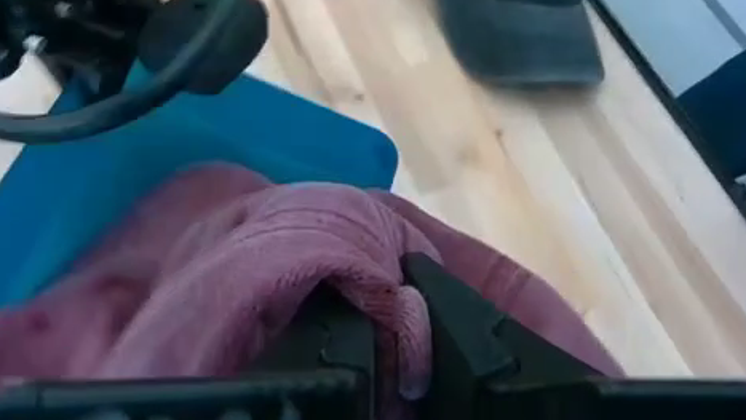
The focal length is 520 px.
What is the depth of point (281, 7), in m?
0.437
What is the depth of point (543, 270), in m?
0.378
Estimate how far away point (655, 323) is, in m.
0.378
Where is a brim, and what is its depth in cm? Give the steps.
Position in the image: (524, 43)
Edges: (443, 28), (600, 53)
Apparent size = √((600 - 443)² + (53 - 28)²) = 159 px
Actual size ≈ 14.1 cm
Depth = focal length · actual size / apparent size = 520 · 14.1 / 159 = 46.1 cm
